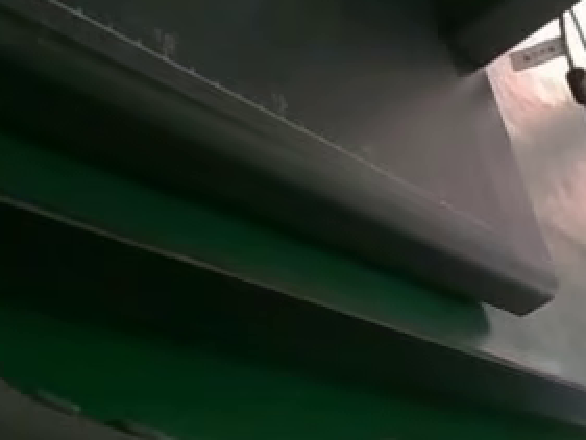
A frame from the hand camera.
farther from lens, the spot at (299, 365) or the spot at (42, 299): The spot at (299, 365).
camera depth of the spot at (338, 388): 384 millimetres.
the spot at (42, 299) / the spot at (270, 353) distance: 90 millimetres.
range to the spot at (136, 336): 323 millimetres.
direct distance the spot at (295, 386)–the spot at (338, 388): 25 millimetres.
